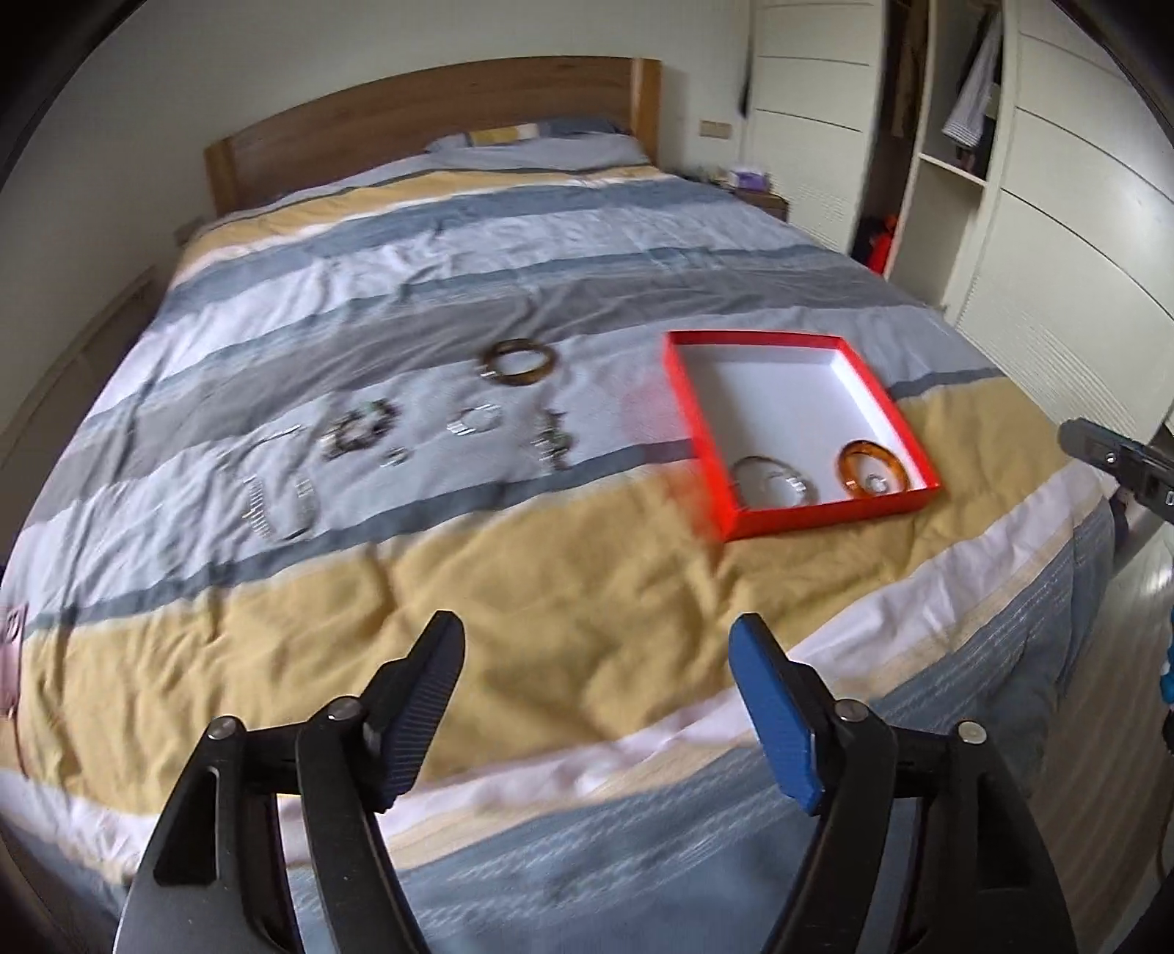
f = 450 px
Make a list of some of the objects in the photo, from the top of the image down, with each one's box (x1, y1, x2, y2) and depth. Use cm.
pillow: [426, 117, 622, 153], 127.1 cm
purple tissue box: [735, 170, 770, 192], 153.3 cm
wooden nightstand: [732, 189, 789, 222], 152.4 cm
red box: [665, 330, 941, 541], 40.6 cm
brown bangle: [480, 338, 557, 386], 44.1 cm
silver ring: [447, 403, 503, 436], 37.2 cm
brown bangle: [837, 440, 911, 498], 34.7 cm
silver ring: [730, 455, 817, 507], 33.9 cm
silver bracelet: [242, 475, 318, 542], 30.6 cm

